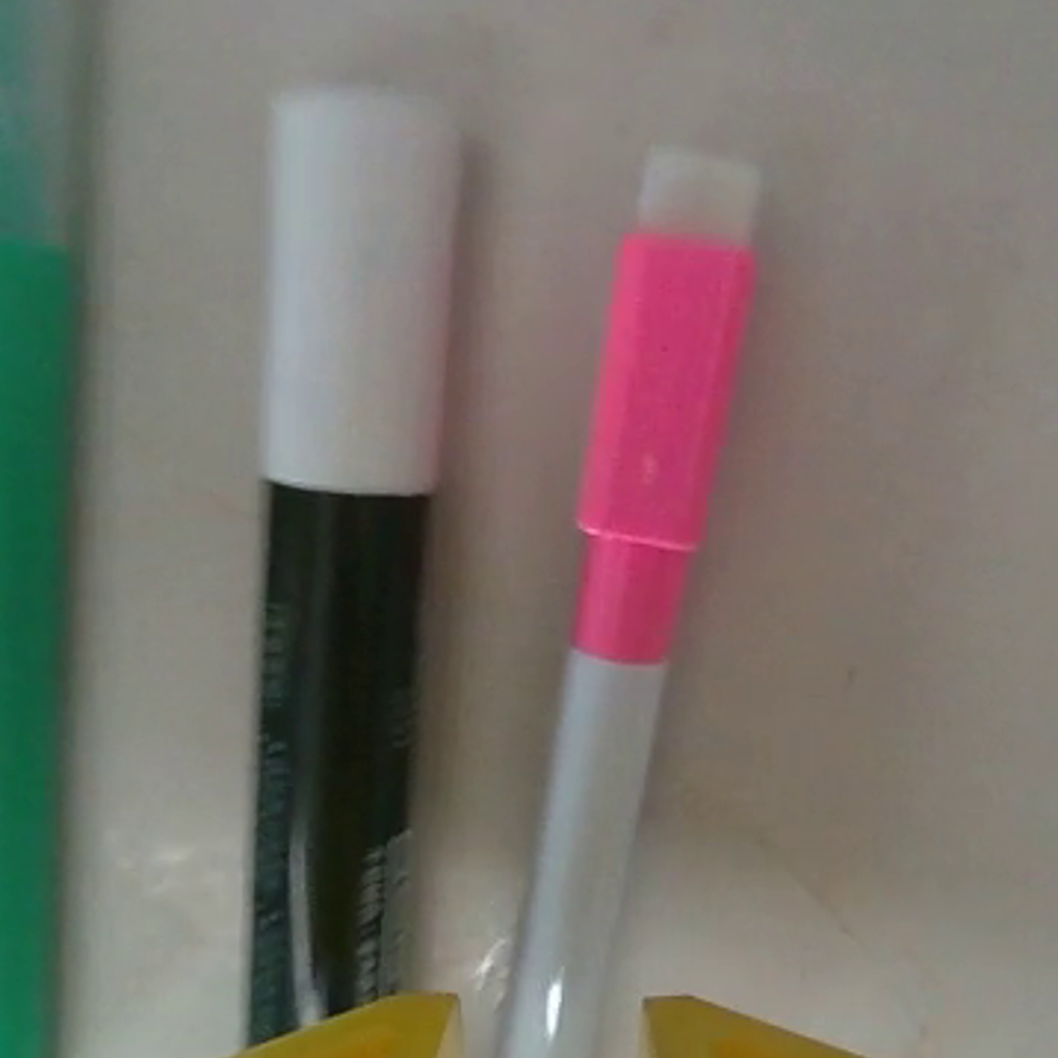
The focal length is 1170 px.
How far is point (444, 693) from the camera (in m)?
0.112
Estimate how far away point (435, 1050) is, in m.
0.079
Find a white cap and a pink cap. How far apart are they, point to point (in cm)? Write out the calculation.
White cap: pixel (367, 164), depth ≈ 9.1 cm
Pink cap: pixel (681, 294), depth ≈ 9.0 cm
Difference in the image plane ≈ 2.7 cm
Depth difference = 9.1 - 9.0 = 0.1 cm
Distance = √(difference in the image plane² + depth difference²) = √(2.7² + 0.1²) = 2.7 cm
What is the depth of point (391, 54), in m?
0.101
